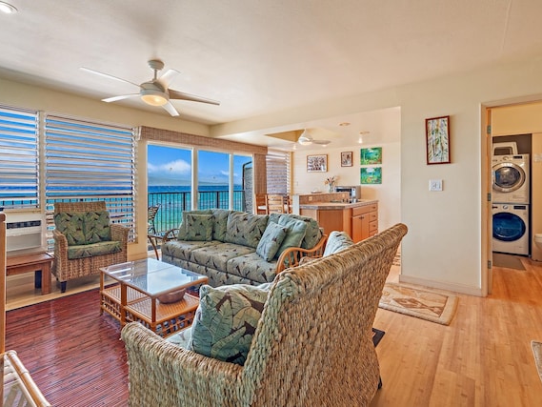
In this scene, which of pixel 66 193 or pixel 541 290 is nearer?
pixel 541 290

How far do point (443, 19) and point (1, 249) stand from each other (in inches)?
111

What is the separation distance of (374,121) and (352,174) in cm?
269

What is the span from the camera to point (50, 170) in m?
3.78

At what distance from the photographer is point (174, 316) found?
82.1 inches

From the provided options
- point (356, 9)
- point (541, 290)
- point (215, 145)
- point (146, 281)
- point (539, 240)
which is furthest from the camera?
point (215, 145)

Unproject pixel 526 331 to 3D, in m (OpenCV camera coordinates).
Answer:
(2.02, 1.01, 2.12)

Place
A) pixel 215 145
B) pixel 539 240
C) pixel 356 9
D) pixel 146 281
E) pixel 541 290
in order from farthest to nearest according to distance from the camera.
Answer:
pixel 215 145, pixel 539 240, pixel 541 290, pixel 146 281, pixel 356 9

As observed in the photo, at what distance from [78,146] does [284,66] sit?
3.13 metres

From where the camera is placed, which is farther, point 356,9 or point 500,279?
point 500,279

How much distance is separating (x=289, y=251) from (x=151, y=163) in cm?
331

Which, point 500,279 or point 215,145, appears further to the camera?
point 215,145

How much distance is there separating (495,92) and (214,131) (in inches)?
172

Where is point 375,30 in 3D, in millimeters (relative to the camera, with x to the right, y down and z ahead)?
(812, -1338, 2129)

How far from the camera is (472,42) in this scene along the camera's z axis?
228cm

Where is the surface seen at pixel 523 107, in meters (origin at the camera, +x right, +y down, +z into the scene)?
(3.83, -1.46, 4.08)

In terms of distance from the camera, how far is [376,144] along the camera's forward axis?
6194mm

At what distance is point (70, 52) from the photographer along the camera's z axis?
8.65 feet

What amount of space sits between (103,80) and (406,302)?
13.3 ft

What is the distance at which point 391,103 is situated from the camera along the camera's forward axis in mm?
3341

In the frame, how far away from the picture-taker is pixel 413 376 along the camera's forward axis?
5.52 feet

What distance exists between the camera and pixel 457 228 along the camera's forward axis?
297 centimetres

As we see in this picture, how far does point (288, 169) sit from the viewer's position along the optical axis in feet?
25.2
